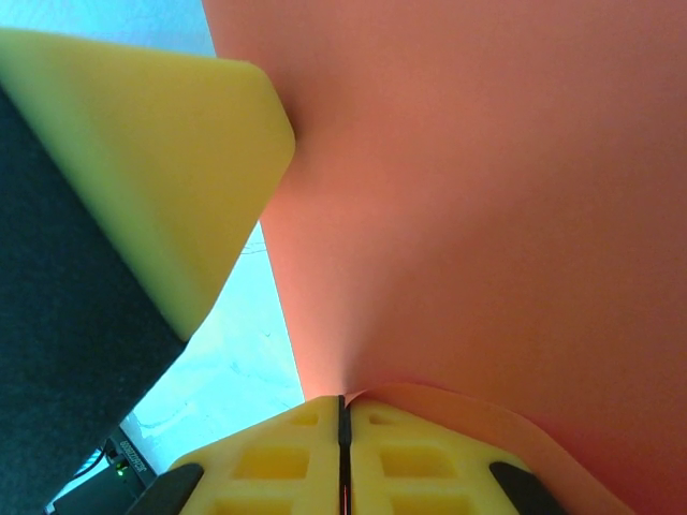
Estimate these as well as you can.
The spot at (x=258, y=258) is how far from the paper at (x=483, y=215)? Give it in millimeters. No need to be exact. A string stretched from the paper at (x=483, y=215) to the spot at (x=258, y=258) would measure 61 millimeters.
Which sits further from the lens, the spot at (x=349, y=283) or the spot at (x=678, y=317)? Depth comparison of the spot at (x=678, y=317) and the spot at (x=349, y=283): the farther is the spot at (x=349, y=283).
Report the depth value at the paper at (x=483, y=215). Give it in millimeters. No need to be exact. In this image, the depth of the paper at (x=483, y=215) is roughly 55 millimeters.
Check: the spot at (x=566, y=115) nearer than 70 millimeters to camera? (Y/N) Y
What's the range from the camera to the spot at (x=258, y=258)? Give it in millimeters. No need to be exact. The range from the camera to the spot at (x=258, y=258) is 102 millimeters.
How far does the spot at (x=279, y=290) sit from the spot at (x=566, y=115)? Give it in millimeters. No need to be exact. Straight-line distance, the spot at (x=566, y=115) to the spot at (x=279, y=290): 71 millimeters.
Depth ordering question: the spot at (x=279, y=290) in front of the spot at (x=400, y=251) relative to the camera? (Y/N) N
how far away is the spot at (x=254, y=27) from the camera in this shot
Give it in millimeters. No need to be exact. The estimated depth of the spot at (x=254, y=27) from the camera is 74 millimeters.
